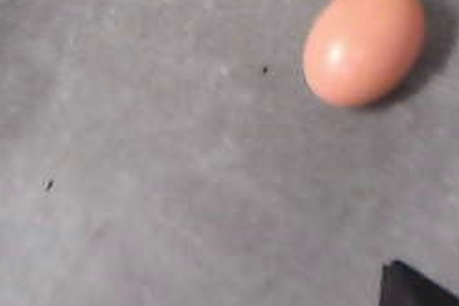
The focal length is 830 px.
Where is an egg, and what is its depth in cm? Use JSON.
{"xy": [362, 47], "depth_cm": 33.7}
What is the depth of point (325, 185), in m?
0.35
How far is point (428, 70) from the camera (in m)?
0.35
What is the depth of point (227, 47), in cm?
40.9
